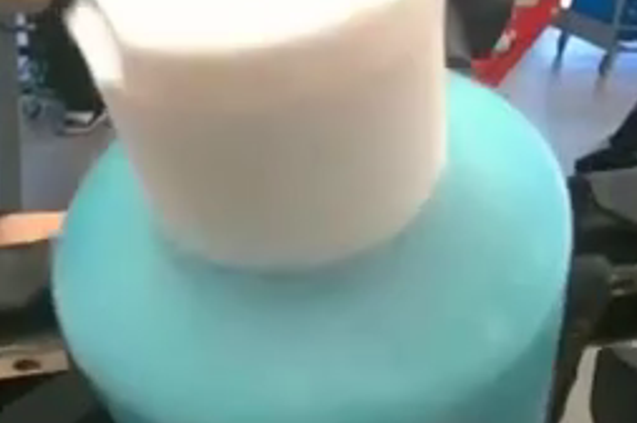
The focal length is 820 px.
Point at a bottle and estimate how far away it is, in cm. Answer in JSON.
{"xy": [313, 265], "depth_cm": 6.6}
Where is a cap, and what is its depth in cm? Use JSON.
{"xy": [255, 13], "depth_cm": 5.5}
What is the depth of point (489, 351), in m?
0.07
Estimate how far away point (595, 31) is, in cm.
494.0
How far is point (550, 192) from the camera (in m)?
0.07
